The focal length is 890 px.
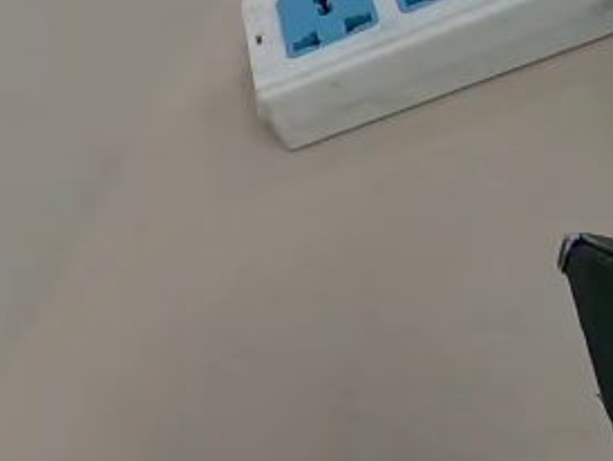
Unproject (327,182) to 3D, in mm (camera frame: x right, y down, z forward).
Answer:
(7, -17, 317)

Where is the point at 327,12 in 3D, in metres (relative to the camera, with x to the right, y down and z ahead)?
(0.007, -0.079, 0.319)

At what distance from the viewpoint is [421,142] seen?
1.025ft

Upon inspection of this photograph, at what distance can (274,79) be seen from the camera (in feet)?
1.001

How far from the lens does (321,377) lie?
0.277 metres

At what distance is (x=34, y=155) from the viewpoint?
1.232 feet

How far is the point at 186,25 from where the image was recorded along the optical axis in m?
0.384

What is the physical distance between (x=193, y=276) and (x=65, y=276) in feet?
0.184

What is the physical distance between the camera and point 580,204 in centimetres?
27.9

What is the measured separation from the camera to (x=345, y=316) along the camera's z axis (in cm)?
28.6

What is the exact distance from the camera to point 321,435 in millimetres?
267

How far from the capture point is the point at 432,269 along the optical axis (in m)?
0.285

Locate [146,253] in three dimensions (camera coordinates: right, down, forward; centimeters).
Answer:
(-6.0, 0.9, 32.8)
